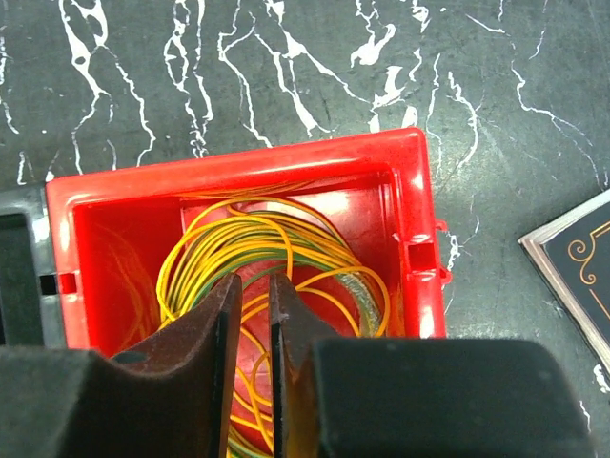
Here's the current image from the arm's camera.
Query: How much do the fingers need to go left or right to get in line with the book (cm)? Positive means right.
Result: 13.2
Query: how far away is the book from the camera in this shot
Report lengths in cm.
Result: 15.4
